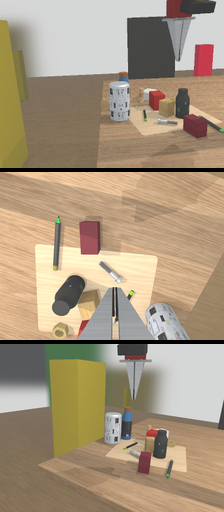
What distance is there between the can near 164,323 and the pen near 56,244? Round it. Best guess: 26 centimetres.
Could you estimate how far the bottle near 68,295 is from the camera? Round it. About 27 centimetres from the camera.
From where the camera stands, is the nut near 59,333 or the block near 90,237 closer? It looks like the block is nearer.
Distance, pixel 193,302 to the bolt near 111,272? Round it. Roughly 20 centimetres in a straight line.
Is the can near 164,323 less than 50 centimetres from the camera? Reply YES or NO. YES
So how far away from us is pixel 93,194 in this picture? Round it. Roughly 30 centimetres.
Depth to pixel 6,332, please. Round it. 39 centimetres, roughly.
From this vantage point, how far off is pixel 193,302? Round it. 35 centimetres from the camera.
